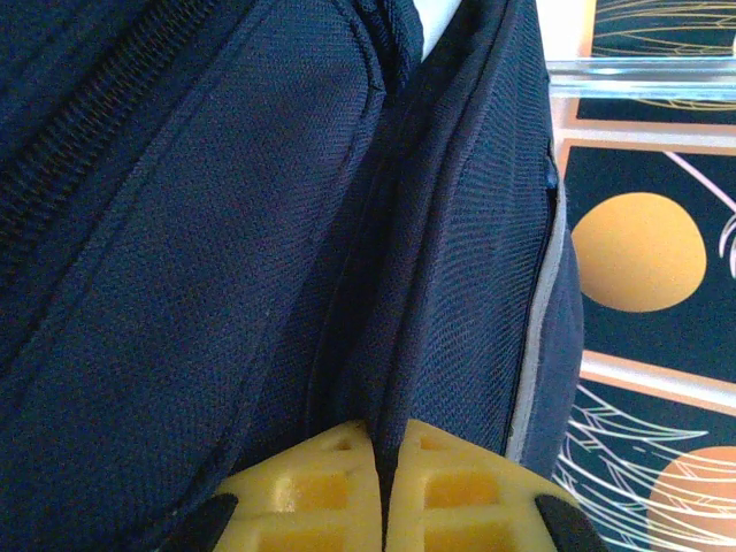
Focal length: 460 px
### how much further back is the surface at (664, 480) compared to the surface at (219, 254)
(in m) Return JSON.
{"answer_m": 0.540}

### how far away is the backpack at (207, 288) from the surface at (219, 254)
(in m) Return JSON.
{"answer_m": 0.007}

### How far is the surface at (687, 460) located from the surface at (664, 480) in m? Return JSON.
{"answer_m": 0.041}

